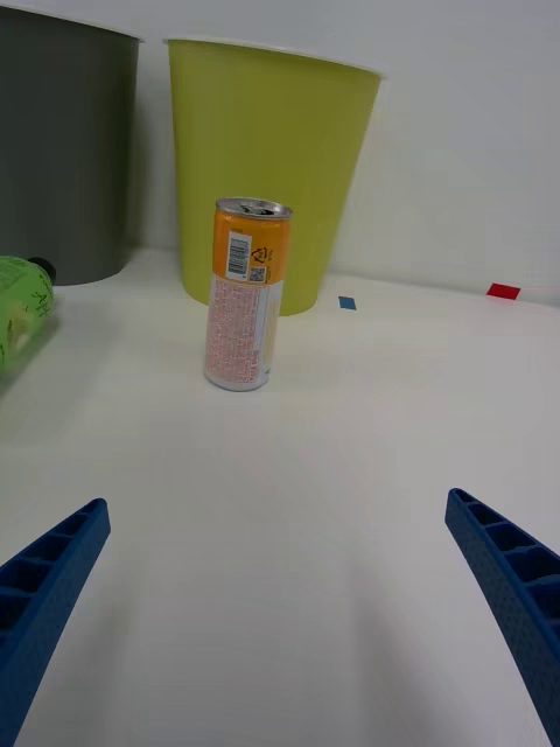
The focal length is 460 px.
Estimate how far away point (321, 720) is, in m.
0.174
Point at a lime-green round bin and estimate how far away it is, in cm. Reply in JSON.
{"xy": [273, 163], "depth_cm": 39.0}
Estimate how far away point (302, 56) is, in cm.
34.1
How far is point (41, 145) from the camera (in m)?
0.393
